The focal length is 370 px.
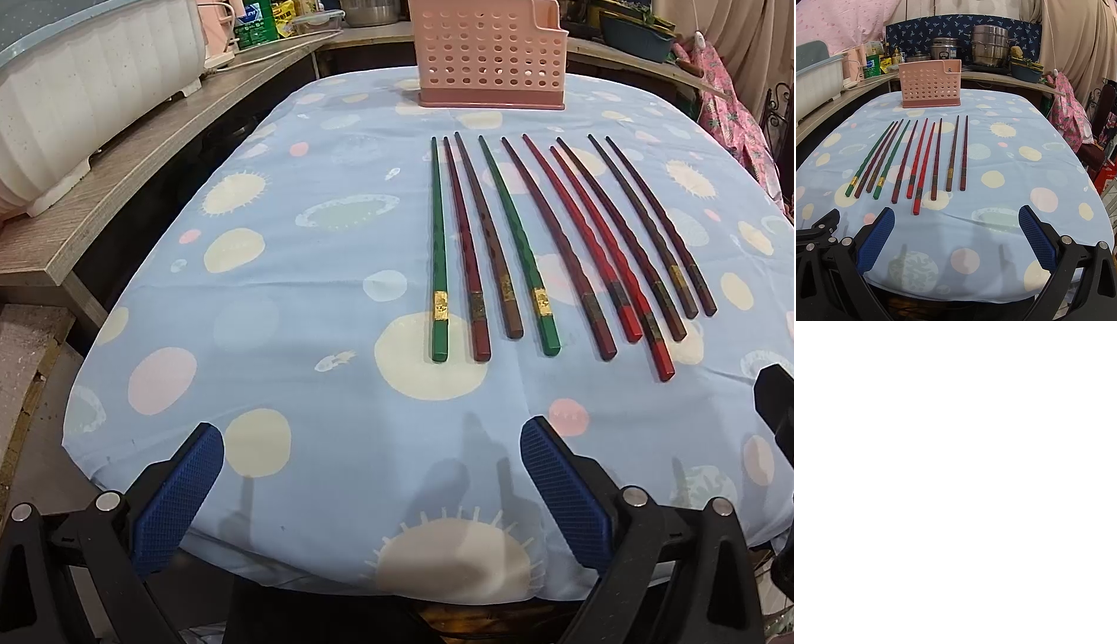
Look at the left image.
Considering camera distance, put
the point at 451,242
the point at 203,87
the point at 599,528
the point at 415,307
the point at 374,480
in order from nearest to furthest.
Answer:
the point at 599,528
the point at 374,480
the point at 415,307
the point at 451,242
the point at 203,87

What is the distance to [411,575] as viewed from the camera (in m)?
0.12

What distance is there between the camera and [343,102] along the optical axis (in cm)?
41.5

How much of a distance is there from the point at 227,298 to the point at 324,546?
15.7cm

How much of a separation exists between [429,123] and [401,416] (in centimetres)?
31.3

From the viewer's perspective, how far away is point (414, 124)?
1.119ft

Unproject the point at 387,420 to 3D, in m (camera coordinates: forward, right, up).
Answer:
(0.155, -0.004, -0.043)

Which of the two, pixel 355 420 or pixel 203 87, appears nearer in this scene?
pixel 355 420

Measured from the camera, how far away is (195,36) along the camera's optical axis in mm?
330

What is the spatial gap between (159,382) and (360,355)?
0.391 ft

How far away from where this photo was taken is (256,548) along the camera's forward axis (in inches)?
4.89

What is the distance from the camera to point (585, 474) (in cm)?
7.9

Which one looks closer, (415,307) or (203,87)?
(415,307)

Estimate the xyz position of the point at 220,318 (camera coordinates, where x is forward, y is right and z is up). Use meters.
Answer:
(0.201, -0.105, 0.002)

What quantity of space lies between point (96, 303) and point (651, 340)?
42.4 cm

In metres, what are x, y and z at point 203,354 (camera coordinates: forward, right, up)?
(0.185, -0.109, -0.019)

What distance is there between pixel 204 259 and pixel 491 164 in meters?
0.24

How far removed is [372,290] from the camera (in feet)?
0.67

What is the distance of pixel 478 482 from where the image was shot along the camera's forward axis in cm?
13.5

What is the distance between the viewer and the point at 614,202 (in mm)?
239

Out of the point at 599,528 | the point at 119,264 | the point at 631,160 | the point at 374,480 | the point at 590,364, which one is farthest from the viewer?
the point at 119,264

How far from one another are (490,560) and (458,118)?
1.259 ft

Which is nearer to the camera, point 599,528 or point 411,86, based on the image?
point 599,528
